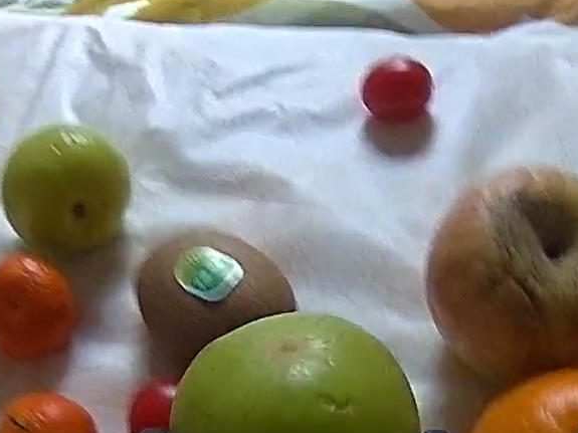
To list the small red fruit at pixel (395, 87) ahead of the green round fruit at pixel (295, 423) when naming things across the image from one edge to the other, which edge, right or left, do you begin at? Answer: right
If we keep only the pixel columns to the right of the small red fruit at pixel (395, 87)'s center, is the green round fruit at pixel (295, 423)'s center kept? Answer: no
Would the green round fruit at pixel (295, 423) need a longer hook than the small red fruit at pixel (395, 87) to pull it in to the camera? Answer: no
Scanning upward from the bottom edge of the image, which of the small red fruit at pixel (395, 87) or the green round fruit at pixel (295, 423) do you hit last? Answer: the small red fruit
